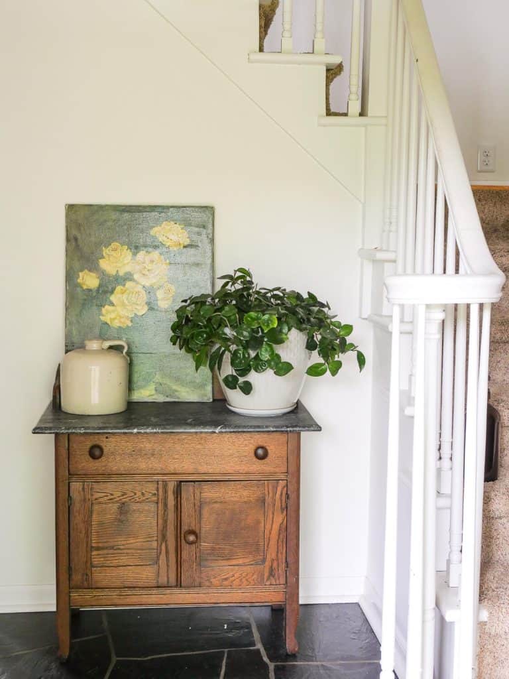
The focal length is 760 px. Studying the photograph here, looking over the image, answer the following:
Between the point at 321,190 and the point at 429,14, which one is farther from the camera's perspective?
the point at 429,14

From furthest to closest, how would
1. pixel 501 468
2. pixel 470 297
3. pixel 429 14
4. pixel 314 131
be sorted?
1. pixel 429 14
2. pixel 314 131
3. pixel 501 468
4. pixel 470 297

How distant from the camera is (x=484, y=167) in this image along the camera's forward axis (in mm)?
3275

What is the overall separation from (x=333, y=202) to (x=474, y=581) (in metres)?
1.39

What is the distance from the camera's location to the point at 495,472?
209 centimetres

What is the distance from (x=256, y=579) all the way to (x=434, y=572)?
749 millimetres

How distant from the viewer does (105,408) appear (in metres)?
2.29

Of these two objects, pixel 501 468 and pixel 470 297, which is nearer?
pixel 470 297

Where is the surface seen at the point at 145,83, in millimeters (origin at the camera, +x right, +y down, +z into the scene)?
(-361, -847, 2498)

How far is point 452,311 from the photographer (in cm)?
179

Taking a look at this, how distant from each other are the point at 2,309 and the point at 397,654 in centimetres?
166

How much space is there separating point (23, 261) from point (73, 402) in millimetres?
563

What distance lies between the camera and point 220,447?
222 centimetres

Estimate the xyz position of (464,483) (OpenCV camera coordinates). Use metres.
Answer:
(0.44, 0.30, 1.59)

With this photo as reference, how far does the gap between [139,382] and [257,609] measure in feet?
2.89

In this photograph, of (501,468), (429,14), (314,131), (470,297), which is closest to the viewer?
(470,297)

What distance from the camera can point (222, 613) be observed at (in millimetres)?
2576

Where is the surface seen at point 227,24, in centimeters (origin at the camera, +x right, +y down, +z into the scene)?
(-9, -103, 248)

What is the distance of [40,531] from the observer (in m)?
2.60

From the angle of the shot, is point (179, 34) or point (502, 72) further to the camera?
point (502, 72)

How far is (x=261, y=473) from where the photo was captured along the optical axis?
7.32ft

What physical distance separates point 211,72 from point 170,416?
3.74ft

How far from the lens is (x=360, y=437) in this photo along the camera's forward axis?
105 inches
